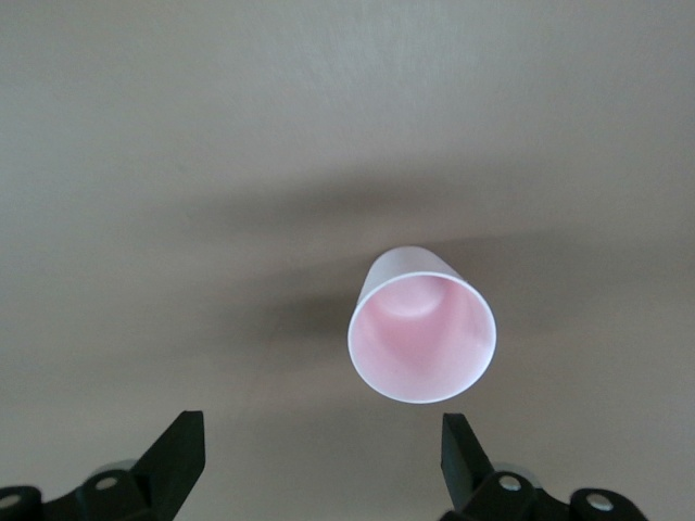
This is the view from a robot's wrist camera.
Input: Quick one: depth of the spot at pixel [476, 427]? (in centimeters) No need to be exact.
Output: approximately 33 cm
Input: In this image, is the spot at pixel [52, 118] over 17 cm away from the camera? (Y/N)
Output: Y
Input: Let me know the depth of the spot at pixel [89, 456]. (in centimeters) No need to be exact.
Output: approximately 35 cm
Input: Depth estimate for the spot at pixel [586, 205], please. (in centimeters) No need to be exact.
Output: approximately 28 cm
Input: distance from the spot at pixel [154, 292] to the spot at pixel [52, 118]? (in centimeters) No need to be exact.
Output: approximately 13 cm
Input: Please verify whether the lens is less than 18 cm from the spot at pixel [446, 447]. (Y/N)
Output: Y
